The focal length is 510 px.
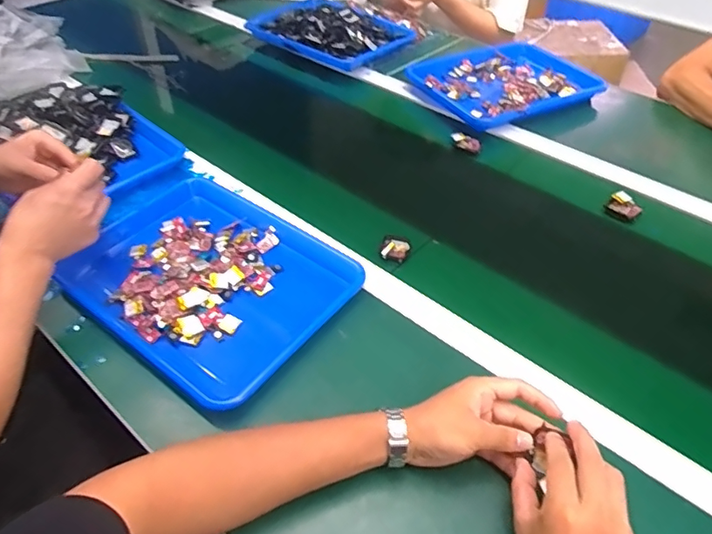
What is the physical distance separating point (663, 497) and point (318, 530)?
1.050 ft

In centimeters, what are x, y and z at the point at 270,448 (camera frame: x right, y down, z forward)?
(-7.1, 15.2, 43.0)

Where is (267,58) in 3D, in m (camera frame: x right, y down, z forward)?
(-0.197, -0.466, 1.146)

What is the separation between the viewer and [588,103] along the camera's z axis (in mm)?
959

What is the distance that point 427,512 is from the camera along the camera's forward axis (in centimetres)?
45.8

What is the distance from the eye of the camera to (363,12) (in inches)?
44.61

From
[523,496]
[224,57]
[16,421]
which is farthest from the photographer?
[224,57]

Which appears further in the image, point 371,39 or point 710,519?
point 371,39

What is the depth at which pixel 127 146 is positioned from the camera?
31.98 inches

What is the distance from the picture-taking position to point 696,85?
2.942 feet

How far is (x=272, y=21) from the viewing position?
3.722ft

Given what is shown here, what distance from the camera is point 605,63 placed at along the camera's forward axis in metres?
2.064

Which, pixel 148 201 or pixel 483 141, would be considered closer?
pixel 148 201

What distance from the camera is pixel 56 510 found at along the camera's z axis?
0.359 metres

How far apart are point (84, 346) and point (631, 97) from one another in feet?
3.352

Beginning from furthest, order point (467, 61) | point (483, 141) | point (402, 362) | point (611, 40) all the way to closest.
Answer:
1. point (611, 40)
2. point (467, 61)
3. point (483, 141)
4. point (402, 362)

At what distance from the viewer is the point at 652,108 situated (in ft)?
3.171

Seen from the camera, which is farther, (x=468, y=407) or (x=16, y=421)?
(x=16, y=421)

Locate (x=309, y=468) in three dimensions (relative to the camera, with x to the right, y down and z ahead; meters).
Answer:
(-0.039, 0.169, 0.432)

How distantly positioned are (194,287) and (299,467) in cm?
26.2

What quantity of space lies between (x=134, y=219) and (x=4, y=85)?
1.563 ft

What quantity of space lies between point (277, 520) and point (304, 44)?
0.915 m

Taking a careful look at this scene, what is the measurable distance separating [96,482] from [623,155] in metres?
0.955
